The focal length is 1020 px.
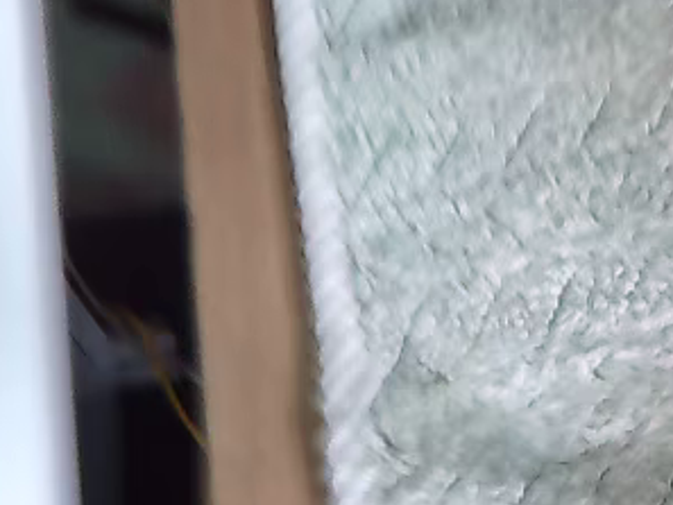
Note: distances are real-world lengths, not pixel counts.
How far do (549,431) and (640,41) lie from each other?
9.6 cm

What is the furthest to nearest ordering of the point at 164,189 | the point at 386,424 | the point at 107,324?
the point at 107,324 > the point at 164,189 > the point at 386,424

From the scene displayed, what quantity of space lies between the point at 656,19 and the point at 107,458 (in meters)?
0.637

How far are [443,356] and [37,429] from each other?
0.283 ft

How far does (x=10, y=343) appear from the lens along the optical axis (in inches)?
9.11

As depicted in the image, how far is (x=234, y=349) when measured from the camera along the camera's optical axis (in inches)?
8.89

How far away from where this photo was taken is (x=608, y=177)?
0.228 metres

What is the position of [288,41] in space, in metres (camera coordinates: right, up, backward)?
(-0.011, 0.049, -0.249)

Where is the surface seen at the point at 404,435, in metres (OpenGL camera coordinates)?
(0.014, -0.038, -0.212)

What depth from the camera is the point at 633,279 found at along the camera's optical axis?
0.719 ft

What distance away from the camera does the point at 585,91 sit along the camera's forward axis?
23.6cm

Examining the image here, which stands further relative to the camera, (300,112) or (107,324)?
(107,324)

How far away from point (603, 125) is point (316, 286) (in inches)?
2.96

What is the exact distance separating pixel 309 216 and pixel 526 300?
52mm

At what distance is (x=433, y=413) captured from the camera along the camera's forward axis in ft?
0.701

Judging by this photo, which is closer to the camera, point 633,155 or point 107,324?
point 633,155

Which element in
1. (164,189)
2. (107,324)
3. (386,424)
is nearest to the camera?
(386,424)

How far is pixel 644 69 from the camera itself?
236 millimetres

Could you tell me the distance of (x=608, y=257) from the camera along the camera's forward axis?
221 mm

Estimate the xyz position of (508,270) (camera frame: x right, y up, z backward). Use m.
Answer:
(0.038, -0.004, -0.223)

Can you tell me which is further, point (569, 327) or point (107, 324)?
point (107, 324)

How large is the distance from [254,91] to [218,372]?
69 millimetres

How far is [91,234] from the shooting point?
878mm
